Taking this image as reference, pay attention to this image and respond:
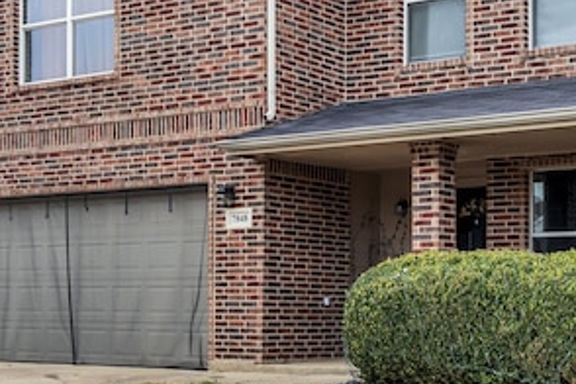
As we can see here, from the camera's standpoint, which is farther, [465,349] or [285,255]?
[285,255]

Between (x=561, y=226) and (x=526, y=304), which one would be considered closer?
(x=526, y=304)

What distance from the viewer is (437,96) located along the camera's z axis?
46.4 ft

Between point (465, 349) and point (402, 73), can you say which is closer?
point (465, 349)

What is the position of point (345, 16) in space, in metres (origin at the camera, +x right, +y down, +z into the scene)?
(0.71, -2.17, 15.26)

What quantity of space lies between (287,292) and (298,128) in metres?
1.93

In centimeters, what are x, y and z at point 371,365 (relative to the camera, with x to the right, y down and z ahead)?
(78, 161, 1160)

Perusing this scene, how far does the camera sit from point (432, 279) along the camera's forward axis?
37.1 ft

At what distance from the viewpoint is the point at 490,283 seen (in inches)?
426

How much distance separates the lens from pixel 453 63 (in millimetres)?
14262

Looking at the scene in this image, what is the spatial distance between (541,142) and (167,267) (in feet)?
16.1

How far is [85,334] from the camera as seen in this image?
15.9 m

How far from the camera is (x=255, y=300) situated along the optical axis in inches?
550

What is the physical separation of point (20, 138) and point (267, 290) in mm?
4468

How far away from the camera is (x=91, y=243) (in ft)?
52.1

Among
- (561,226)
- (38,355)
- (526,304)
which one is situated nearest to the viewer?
(526,304)

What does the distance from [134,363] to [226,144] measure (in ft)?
10.3

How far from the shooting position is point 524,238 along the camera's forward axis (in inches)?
541

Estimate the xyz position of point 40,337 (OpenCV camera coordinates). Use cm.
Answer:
(-314, 185, 1641)

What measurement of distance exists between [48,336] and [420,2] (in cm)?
636

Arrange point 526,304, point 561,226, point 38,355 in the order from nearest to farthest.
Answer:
point 526,304
point 561,226
point 38,355

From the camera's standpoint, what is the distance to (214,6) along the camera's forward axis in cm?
1458

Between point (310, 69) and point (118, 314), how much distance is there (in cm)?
383
